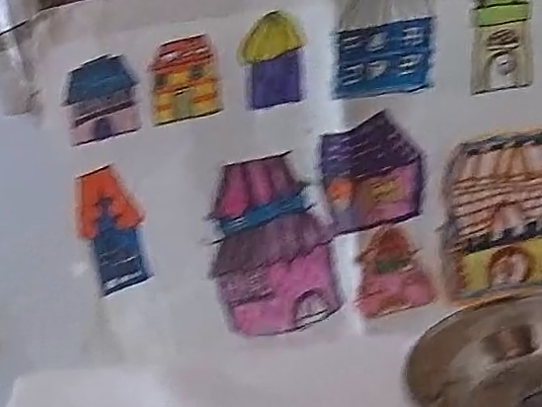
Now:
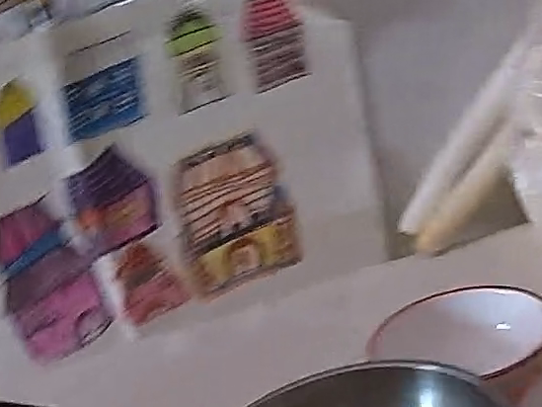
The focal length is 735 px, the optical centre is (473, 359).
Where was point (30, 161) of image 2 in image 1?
[280, 108]
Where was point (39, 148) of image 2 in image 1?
[296, 96]
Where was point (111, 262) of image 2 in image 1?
[355, 242]
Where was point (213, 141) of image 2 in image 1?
[502, 132]
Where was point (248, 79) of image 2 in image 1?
out of view
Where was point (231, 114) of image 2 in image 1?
[528, 105]
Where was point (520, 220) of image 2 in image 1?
out of view
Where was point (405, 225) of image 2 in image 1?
out of view
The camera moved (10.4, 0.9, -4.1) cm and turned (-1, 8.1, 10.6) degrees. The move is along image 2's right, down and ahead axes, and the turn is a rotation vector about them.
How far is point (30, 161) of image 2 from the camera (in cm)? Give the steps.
In image 1: (280, 108)
Lens distortion: too large to triangulate
Depth ≈ 39.9 cm
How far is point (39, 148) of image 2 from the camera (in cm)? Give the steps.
In image 1: (296, 96)
Lens distortion: too large to triangulate
Depth ≈ 39.7 cm
